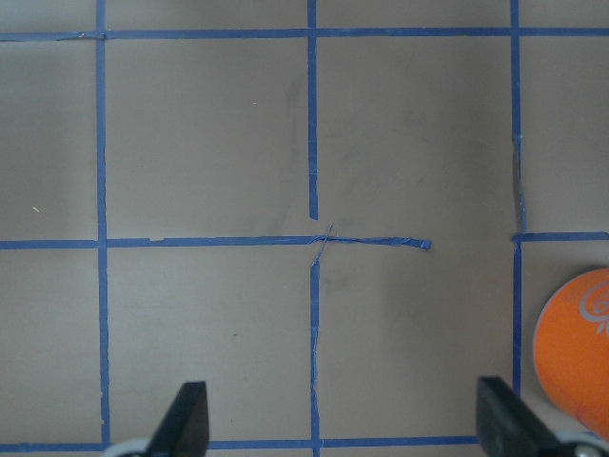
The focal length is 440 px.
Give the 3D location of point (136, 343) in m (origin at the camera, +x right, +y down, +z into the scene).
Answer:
(-0.197, 0.131, 0.514)

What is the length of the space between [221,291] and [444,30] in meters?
0.398

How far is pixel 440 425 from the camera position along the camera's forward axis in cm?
52.1

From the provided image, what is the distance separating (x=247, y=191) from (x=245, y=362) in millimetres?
199

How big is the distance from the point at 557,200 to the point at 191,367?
1.544ft

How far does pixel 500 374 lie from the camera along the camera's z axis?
0.521 m

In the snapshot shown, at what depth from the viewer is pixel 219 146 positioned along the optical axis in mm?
509

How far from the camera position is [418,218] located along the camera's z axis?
1.691 ft

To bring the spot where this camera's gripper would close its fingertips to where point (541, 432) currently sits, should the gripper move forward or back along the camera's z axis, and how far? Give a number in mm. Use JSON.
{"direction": "back", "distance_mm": 49}

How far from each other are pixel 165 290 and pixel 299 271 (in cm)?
15.7

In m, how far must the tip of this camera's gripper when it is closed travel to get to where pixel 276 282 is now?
0.357

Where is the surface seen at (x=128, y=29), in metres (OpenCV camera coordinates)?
(-0.202, -0.230, 0.504)

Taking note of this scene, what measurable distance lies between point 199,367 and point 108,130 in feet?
0.958

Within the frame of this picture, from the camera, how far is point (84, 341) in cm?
51.2

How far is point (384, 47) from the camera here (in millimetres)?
509

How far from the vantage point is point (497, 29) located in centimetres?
51.1

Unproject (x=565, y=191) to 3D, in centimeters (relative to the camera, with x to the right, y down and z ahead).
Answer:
(30.5, -4.5, 51.7)

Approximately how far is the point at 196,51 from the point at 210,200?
0.171 meters

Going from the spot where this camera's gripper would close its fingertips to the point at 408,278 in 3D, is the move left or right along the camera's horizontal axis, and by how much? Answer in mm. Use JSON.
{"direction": "right", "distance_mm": 108}

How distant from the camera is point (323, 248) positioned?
515 mm

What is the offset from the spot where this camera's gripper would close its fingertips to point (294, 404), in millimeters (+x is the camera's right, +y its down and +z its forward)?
(-25, 146, 358)

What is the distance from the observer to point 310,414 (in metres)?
0.519
